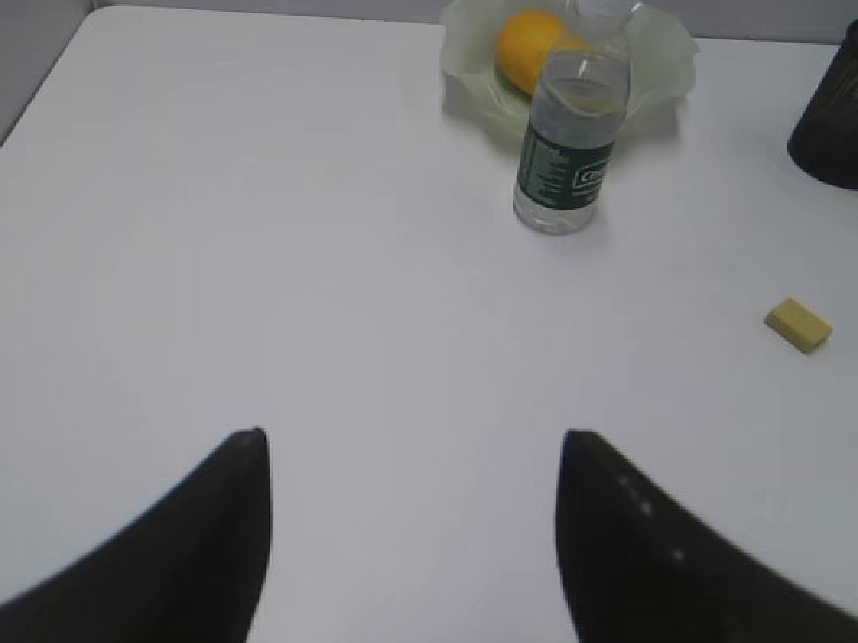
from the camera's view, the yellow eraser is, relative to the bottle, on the right.
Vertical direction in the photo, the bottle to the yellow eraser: down.
